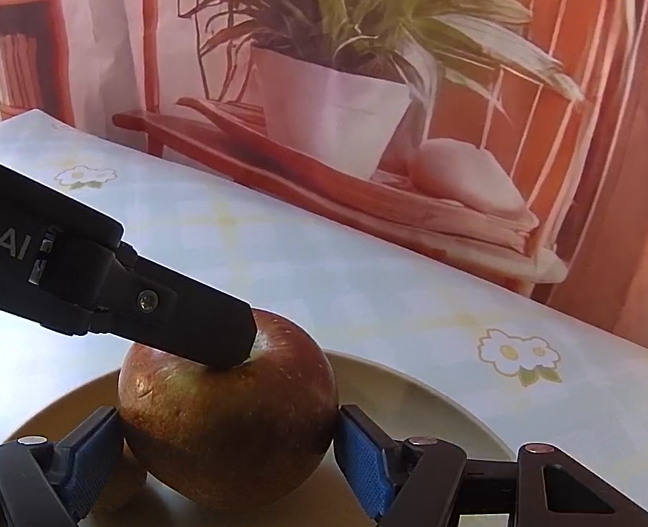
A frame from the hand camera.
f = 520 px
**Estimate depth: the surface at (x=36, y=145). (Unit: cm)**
40cm

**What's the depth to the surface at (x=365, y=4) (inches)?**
14in

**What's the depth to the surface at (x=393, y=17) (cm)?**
34cm

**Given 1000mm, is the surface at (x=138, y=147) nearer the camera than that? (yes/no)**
yes

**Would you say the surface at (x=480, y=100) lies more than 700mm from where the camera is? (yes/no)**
no

